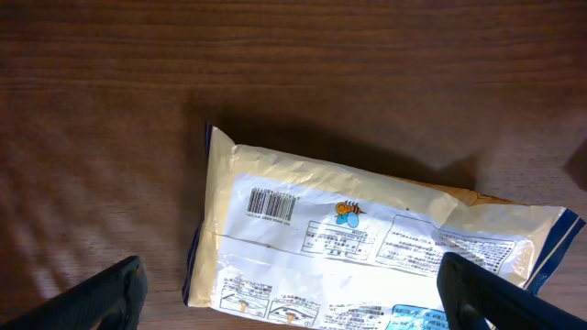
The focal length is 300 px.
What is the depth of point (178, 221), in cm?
20.6
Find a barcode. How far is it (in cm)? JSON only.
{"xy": [270, 203], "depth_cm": 16.5}
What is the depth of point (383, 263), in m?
0.180
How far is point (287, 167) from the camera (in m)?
0.163
